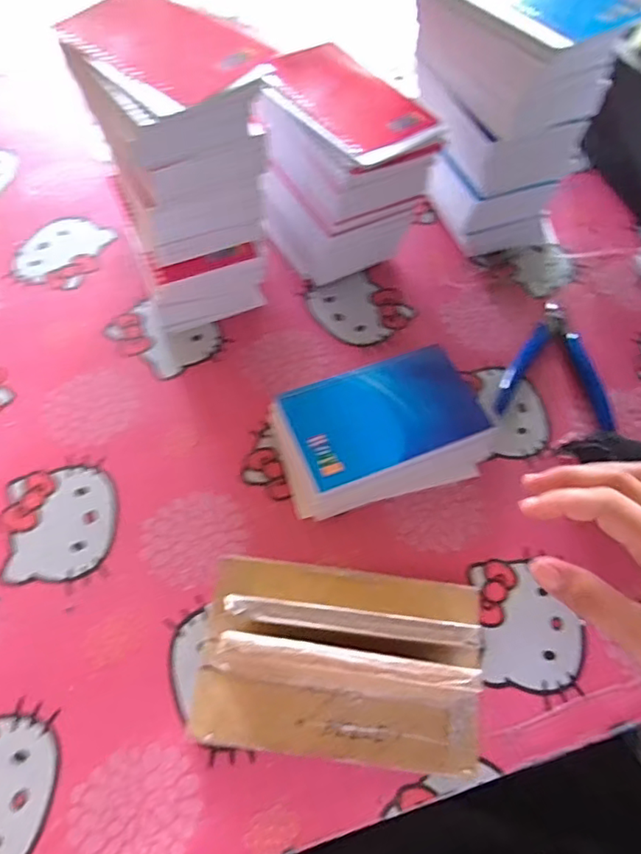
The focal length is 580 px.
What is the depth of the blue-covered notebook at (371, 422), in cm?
41.0
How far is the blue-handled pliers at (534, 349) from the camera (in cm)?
46.3
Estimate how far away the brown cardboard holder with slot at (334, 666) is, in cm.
31.7
